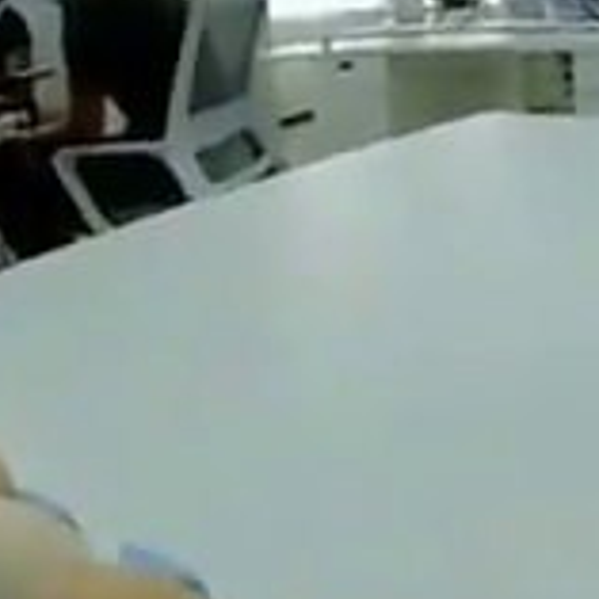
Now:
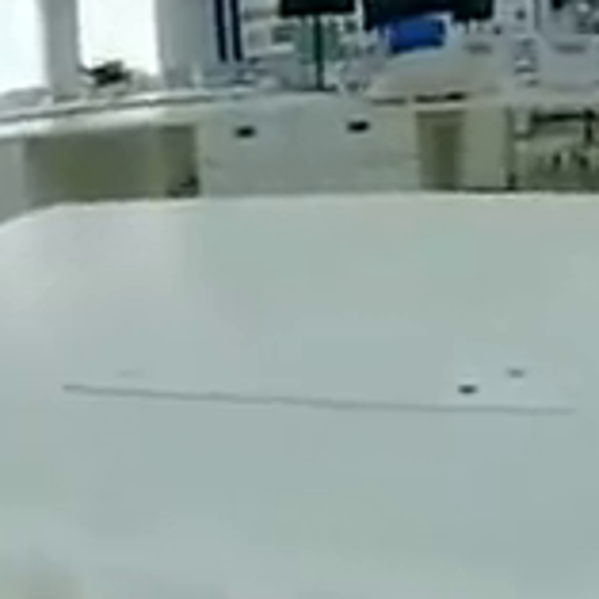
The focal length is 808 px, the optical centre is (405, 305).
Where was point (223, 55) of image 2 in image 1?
out of view
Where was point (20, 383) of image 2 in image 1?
out of view
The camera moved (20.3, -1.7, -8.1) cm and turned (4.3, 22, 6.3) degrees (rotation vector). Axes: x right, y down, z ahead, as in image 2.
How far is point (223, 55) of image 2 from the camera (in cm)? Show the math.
Same point in image 1: out of view, so can't triangulate
Estimated depth ≈ 602.7 cm
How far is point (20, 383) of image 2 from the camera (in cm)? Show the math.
Same point in image 1: out of view, so can't triangulate
Estimated depth ≈ 46.6 cm
